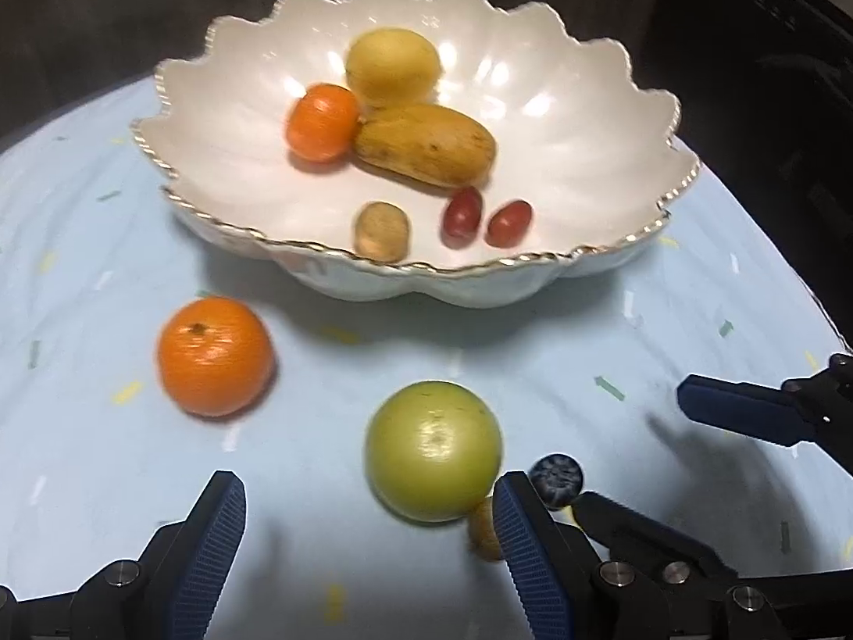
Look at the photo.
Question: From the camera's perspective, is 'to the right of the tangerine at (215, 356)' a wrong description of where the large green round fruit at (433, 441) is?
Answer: no

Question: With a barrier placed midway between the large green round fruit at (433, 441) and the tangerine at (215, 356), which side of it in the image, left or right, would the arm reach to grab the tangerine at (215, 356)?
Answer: left

